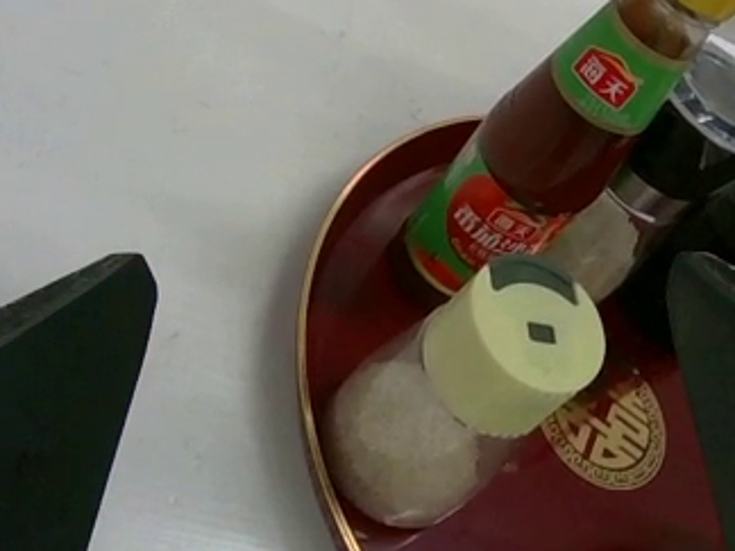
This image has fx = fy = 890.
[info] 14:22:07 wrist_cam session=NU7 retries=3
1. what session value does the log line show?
the session value in the log is NU7.
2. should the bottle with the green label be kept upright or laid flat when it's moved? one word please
upright
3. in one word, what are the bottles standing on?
tray
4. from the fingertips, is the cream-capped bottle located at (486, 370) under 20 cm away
Yes
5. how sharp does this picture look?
a bit soft and blurry
